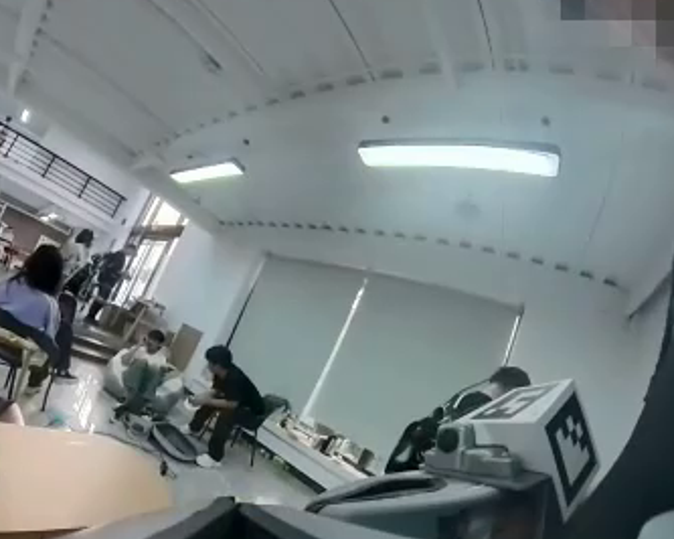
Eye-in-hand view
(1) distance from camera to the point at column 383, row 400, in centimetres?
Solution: 327.2
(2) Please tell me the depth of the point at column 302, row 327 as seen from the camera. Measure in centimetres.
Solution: 403.7
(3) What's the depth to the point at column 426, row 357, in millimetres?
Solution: 3362
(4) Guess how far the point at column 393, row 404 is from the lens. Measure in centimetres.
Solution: 321.7
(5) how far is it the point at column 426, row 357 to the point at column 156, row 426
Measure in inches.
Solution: 111.5
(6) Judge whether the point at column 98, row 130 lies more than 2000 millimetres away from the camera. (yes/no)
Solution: Yes
